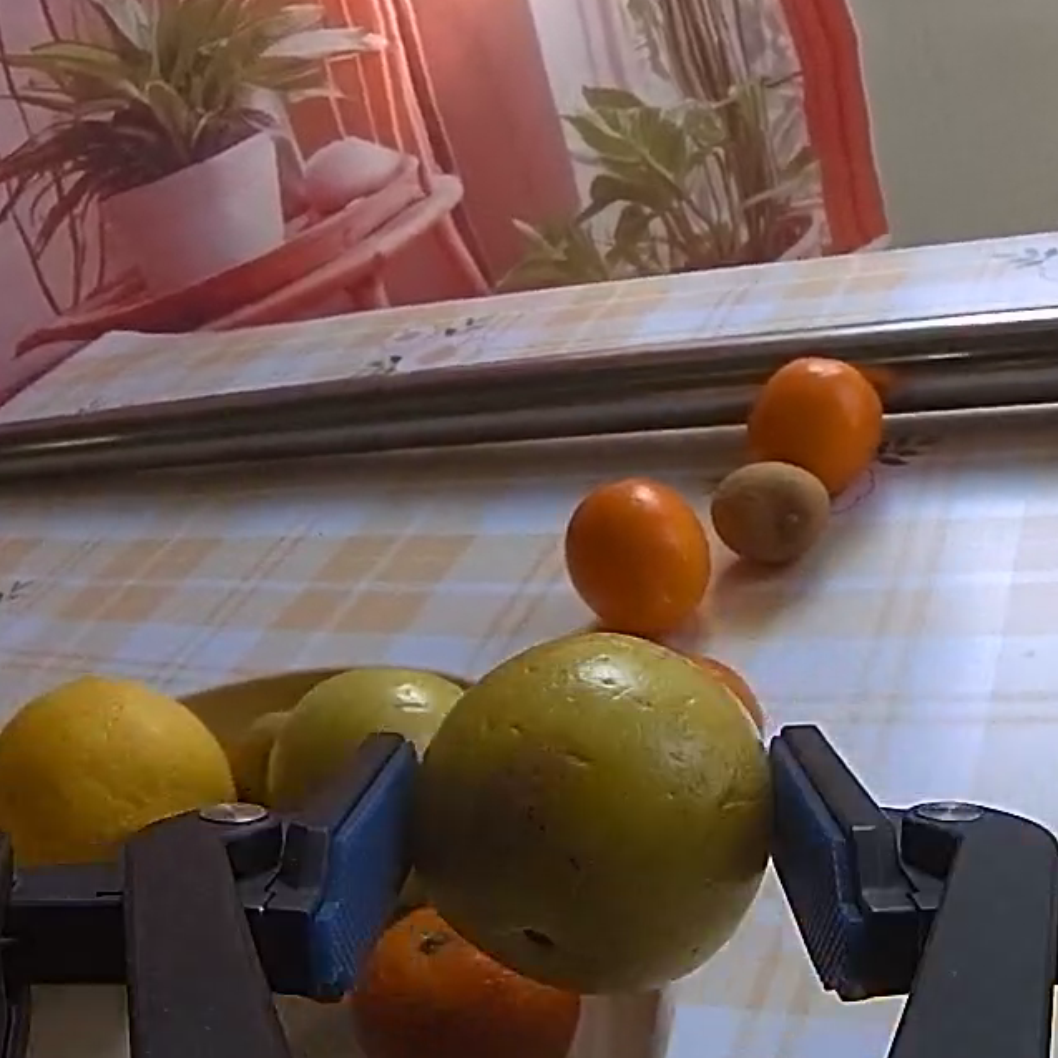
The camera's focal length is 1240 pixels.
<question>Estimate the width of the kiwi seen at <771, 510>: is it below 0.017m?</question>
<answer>no</answer>
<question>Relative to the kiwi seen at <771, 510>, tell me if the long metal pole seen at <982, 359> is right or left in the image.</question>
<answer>right</answer>
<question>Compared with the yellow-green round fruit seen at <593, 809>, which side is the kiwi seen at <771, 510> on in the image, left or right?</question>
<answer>right</answer>
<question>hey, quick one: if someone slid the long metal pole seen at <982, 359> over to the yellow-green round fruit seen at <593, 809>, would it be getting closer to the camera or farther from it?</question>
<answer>closer</answer>
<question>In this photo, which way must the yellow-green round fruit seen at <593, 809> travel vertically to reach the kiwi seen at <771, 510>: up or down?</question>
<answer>up</answer>
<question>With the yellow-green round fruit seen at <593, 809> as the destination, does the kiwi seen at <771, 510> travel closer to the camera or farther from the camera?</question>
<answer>closer</answer>
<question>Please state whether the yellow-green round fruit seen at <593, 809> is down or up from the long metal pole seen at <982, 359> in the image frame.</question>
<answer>down</answer>
